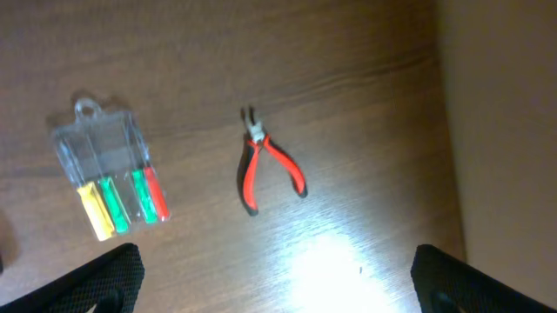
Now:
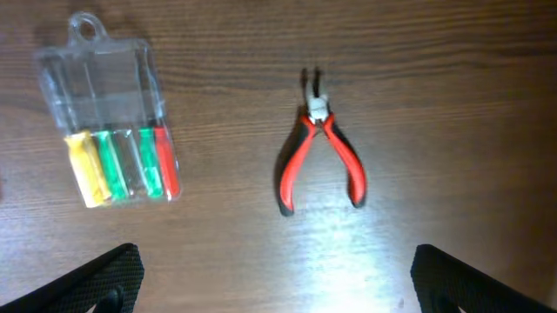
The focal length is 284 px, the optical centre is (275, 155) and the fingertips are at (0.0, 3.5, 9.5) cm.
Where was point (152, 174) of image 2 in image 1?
[147, 203]
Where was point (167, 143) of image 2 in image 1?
[155, 178]
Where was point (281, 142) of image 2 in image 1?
[237, 162]
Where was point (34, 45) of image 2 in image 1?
[46, 129]
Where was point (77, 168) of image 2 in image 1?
[89, 210]
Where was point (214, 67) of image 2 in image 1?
[179, 120]
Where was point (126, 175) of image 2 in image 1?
[127, 208]
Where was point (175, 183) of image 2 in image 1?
[165, 207]
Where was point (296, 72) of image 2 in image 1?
[237, 112]
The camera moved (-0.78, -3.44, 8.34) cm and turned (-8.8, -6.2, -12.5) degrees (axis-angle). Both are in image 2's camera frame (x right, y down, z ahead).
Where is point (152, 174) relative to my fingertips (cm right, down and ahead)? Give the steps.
Same point in image 1: (147, 203)
Lens distortion: small
With the camera's turn undone = (147, 203) rotated by (8.8, 6.2, 12.5) degrees = (181, 134)
Disparity in y = 134 − 174 = -40 px
Pixels from centre = 134 − 155 = -21 px
Depth = (focal length × move down − pixels from centre × move ahead) / disparity = (284 × (-3.44) − (-21) × 8.34) / (-40) = (-976.96 − (-175.14)) / (-40) = -801.82 / (-40) = 20.0 cm
Right of the camera = (x − centre x) × depth / focal length = (152 − 275) × 20.0 / 284 = -8.7 cm
Down from the camera = (y − centre y) × depth / focal length = (174 − 155) × 20.0 / 284 = 1.3 cm
From the fingertips = (right, down, depth) − fingertips = (-8.7, 1.3, 20.0) − (0.0, 3.5, 9.5) = (-8.7, -2.2, 10.5) cm
Between the fingers? no
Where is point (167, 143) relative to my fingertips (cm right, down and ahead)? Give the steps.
Same point in image 1: (155, 178)
Lens distortion: small
With the camera's turn undone = (155, 178) rotated by (8.8, 6.2, 12.5) degrees = (192, 112)
Disparity in y = 112 − 143 = -31 px
Pixels from centre = 112 − 155 = -43 px
Depth = (focal length × move down − pixels from centre × move ahead) / disparity = (284 × (-3.44) − (-43) × 8.34) / (-31) = (-976.96 − (-358.62)) / (-31) = -618.34 / (-31) = 19.9 cm
Right of the camera = (x − centre x) × depth / focal length = (167 − 275) × 19.9 / 284 = -7.6 cm
Down from the camera = (y − centre y) × depth / focal length = (143 − 155) × 19.9 / 284 = -0.8 cm
From the fingertips = (right, down, depth) − fingertips = (-7.6, -0.8, 19.9) − (0.0, 3.5, 9.5) = (-7.6, -4.3, 10.4) cm
Between the fingers? no
